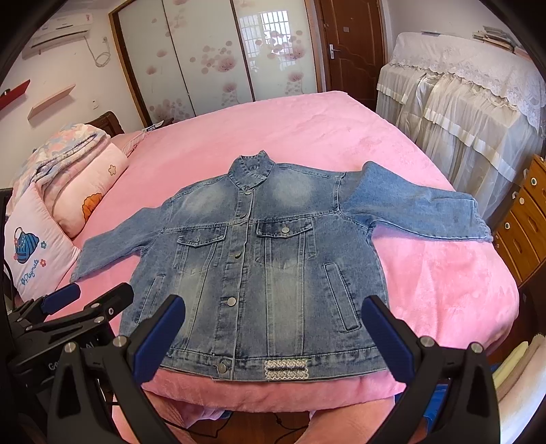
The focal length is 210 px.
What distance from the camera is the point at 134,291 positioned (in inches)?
15.96

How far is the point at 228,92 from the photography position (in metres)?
1.875

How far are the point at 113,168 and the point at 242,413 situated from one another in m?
1.274

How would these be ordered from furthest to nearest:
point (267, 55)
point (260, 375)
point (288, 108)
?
point (267, 55), point (288, 108), point (260, 375)

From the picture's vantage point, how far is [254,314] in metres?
0.341

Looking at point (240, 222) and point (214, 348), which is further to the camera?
point (240, 222)

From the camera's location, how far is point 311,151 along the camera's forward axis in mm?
682

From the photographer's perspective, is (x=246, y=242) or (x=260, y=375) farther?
(x=246, y=242)

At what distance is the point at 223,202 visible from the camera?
567 millimetres

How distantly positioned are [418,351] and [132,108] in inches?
114.35

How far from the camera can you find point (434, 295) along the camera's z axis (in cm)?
29.3

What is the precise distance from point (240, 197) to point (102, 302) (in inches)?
19.08

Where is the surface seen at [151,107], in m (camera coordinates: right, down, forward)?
(-1.523, -1.597, 1.909)

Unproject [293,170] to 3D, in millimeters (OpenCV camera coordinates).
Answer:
(62, -197, 608)

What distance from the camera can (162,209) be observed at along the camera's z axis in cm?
60.5

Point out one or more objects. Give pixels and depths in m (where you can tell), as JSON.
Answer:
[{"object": "woven label", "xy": [286, 368], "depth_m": 0.271}, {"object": "red shelf", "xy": [15, 91]}, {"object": "air conditioner", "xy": [61, 29]}]

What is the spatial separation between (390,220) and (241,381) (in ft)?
1.418

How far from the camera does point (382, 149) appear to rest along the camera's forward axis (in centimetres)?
63.2
